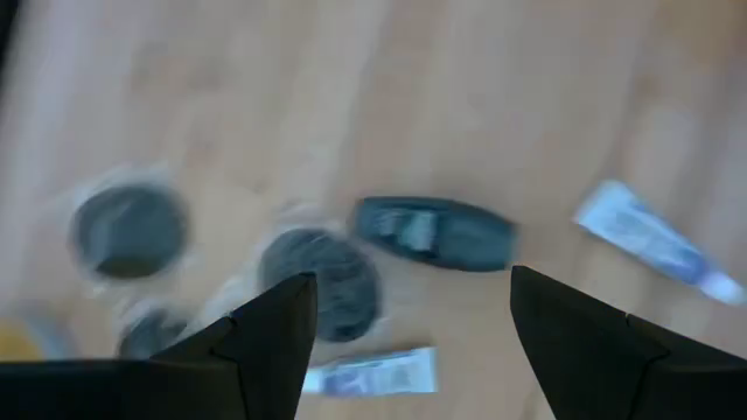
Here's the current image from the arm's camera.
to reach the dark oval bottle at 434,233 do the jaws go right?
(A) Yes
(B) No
A
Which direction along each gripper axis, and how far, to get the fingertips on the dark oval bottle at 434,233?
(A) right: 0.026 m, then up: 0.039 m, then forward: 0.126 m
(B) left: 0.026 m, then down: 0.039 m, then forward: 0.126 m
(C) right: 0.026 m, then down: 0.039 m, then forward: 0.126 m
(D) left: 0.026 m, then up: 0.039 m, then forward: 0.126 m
C
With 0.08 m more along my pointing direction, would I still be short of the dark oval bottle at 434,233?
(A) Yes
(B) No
A
